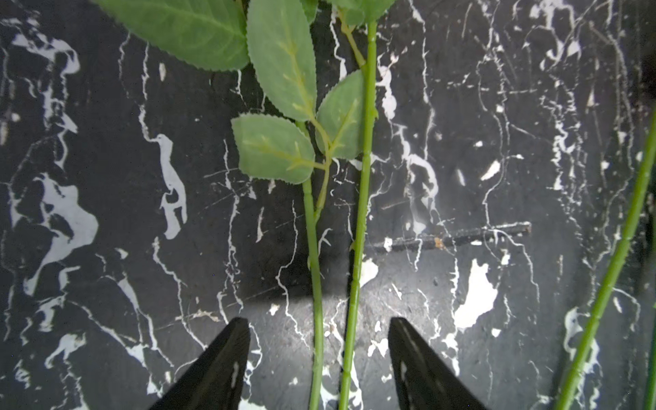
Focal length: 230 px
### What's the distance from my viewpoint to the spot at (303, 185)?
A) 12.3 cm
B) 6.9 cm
A

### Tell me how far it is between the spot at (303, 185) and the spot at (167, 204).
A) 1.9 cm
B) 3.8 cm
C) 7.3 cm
C

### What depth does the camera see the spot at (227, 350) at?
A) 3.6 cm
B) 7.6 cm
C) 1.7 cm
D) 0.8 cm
B

